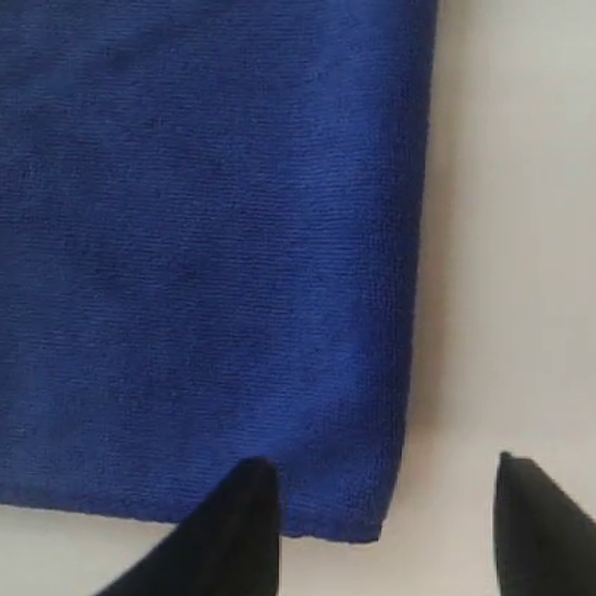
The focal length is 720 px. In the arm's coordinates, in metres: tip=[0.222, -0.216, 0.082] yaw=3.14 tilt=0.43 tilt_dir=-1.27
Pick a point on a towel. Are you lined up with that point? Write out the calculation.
Towel: pixel (161, 234)
Where the gripper would land: (416, 455)
Gap right in the image ~ -0.064 m
Gap up in the image ~ 0.057 m
Image right, in the arm's axes = (cos(yaw), sin(yaw)) = (cos(3.14), sin(3.14)) = (-1.000, 0.002)
Image up, in the arm's axes = (-sin(yaw), cos(yaw)) = (-0.002, -1.000)
Move = gap right * image right + gap up * image up = -0.064 * (-1.000, 0.002) + 0.057 * (-0.002, -1.000) = (0.064, -0.057) m
New position = tip + move = (0.222, -0.216) + (0.064, -0.057) = (0.286, -0.273) m
Distance to move = sqrt(0.064**2 + (-0.057)**2) = 0.086 m
Lined up (within 0.02 m)? 0.086 >= 0.02, so no
